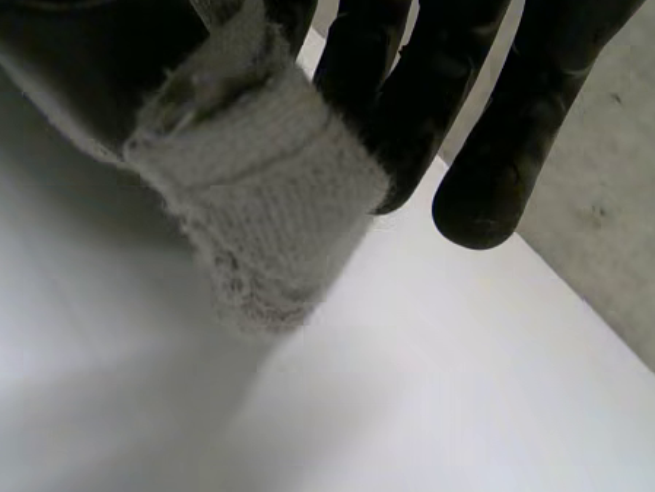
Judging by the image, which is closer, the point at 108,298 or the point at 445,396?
the point at 108,298

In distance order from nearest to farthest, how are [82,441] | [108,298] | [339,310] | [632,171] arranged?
[82,441]
[108,298]
[339,310]
[632,171]

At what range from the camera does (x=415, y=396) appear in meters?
0.308

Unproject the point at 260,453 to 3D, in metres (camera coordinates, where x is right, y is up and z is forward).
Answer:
(-0.026, -0.080, 0.219)

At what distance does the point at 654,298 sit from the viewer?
59.8cm

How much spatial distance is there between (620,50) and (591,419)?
37.5 cm

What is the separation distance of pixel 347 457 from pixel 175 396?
0.083 meters

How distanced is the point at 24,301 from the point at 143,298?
0.047m

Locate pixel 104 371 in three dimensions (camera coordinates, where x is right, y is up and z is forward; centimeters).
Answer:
(-8.0, -4.5, 20.1)

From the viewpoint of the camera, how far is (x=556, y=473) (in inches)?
13.41

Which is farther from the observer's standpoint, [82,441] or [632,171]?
[632,171]

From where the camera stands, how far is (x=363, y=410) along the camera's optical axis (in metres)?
0.275

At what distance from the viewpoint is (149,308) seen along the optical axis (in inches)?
9.17

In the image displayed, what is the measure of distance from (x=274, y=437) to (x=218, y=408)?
0.027 meters

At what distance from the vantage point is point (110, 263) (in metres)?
0.237

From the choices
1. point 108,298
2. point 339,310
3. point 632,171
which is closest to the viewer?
point 108,298

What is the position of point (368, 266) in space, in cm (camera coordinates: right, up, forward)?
(2.6, -1.3, 37.7)

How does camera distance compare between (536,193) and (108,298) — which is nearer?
(108,298)

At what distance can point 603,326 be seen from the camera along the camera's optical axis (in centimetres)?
61.3

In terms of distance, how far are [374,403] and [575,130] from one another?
459 mm

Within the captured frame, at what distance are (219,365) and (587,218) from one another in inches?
20.07

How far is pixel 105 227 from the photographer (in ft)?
0.821

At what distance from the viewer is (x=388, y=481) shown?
0.253 meters
